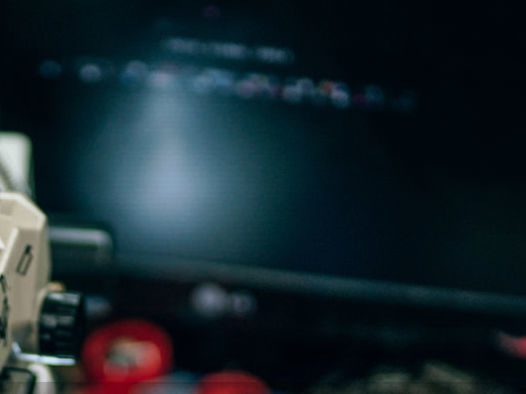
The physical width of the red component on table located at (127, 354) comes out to 0.06 m.
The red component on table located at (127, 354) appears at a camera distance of 1.30 m.
